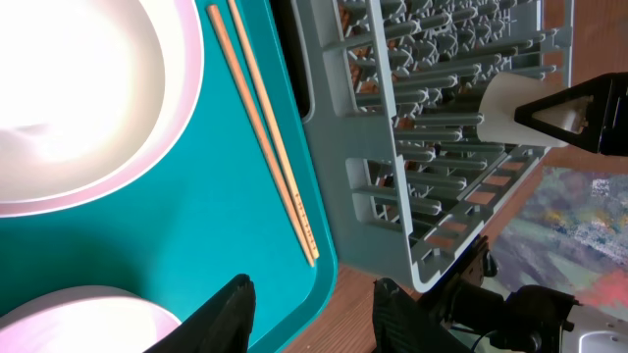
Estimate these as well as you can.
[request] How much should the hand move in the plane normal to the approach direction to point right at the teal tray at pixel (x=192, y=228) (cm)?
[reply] 9.0 cm left, 6.6 cm down
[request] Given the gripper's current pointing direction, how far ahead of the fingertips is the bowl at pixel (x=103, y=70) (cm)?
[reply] about 12.2 cm
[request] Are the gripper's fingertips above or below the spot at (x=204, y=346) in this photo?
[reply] above
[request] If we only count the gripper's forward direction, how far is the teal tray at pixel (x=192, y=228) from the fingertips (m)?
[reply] about 0.125 m
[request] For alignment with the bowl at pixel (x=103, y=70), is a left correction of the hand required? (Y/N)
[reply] Y
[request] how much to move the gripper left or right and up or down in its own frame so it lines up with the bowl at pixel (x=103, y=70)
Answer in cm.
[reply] 12.3 cm left, 4.7 cm up
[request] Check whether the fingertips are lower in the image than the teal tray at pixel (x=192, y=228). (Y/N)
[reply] Y
